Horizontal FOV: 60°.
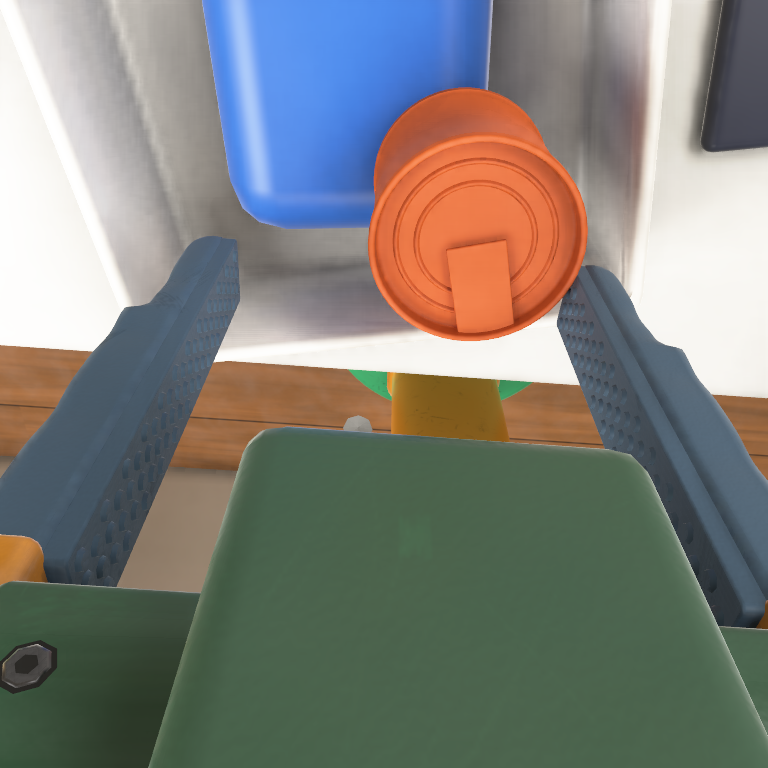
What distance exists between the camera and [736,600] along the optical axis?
0.082 metres

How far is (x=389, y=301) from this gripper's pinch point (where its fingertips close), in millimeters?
10

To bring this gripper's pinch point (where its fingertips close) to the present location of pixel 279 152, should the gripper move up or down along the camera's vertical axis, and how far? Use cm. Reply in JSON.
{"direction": "up", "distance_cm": 4.0}

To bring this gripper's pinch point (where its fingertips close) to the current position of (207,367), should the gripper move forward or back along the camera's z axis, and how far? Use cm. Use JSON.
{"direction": "back", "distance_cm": 2.6}

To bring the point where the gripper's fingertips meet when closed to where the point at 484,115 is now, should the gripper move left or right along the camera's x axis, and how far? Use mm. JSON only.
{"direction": "right", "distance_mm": 19}

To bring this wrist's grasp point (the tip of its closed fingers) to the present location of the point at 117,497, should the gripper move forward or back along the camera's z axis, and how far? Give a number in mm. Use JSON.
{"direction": "back", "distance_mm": 74}

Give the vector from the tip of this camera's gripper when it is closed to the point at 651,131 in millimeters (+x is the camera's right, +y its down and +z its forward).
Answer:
(65, -40, 7)

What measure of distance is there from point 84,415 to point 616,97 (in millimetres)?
169

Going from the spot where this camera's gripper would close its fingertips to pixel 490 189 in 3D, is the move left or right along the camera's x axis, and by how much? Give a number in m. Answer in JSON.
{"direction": "right", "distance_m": 0.019}

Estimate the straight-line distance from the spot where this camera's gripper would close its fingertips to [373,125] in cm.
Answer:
5.0

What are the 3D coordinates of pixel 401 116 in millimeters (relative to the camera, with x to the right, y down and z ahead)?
(5, -72, 180)

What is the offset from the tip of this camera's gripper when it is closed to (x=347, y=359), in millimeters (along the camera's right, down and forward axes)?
(-20, 15, 120)

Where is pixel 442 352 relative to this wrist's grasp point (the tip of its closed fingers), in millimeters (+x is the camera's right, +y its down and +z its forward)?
(20, 12, 117)

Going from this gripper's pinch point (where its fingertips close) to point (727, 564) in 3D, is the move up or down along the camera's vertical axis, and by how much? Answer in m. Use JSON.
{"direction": "down", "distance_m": 0.049}

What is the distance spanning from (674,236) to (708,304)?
0.035 metres

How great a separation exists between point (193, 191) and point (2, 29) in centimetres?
7.5

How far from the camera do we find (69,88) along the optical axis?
180 millimetres

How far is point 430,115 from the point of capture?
16.5cm

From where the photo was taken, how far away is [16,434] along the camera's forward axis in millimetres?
1297

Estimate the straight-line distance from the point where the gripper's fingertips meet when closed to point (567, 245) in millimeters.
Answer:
40
